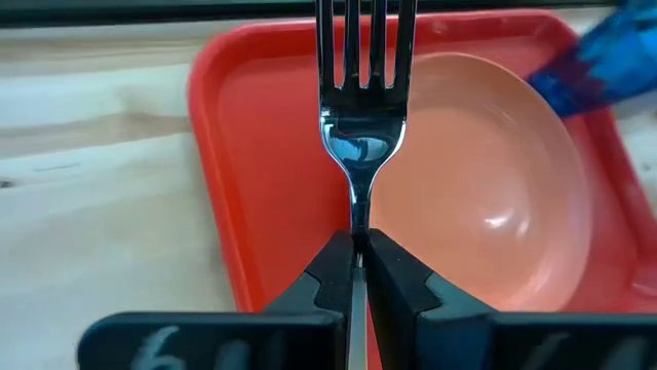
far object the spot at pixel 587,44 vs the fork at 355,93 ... spot at pixel 587,44
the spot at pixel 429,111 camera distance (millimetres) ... 319
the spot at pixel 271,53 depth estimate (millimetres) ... 285
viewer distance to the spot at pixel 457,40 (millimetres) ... 360
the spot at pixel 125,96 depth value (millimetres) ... 246
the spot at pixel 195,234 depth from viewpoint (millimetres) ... 242
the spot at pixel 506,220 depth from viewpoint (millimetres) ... 325
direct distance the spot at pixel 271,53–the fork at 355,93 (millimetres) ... 214
